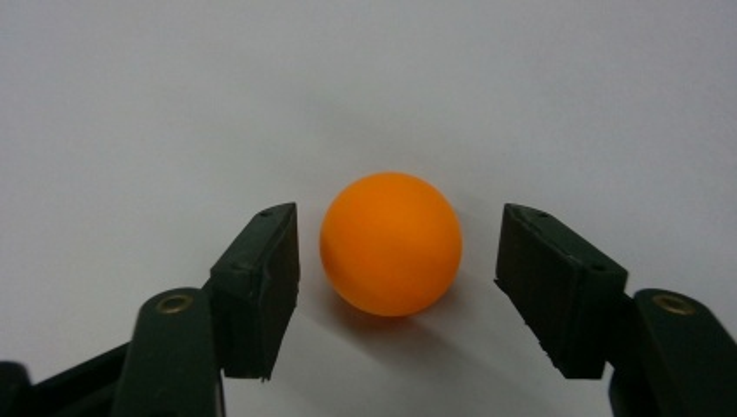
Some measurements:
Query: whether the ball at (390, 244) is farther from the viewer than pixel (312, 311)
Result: no
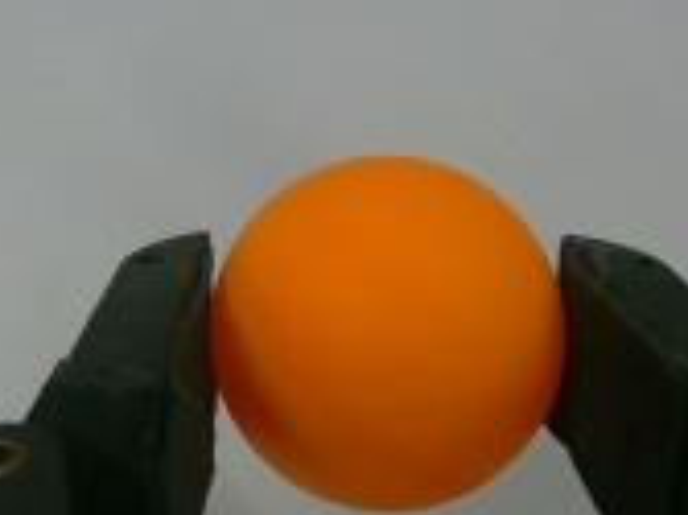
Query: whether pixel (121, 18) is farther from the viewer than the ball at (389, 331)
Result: yes
